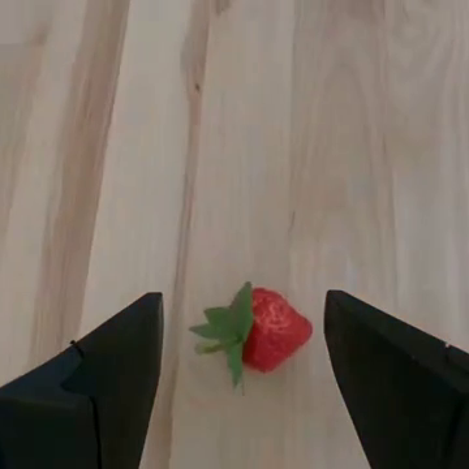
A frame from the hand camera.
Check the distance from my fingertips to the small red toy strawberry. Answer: 0.051 metres.
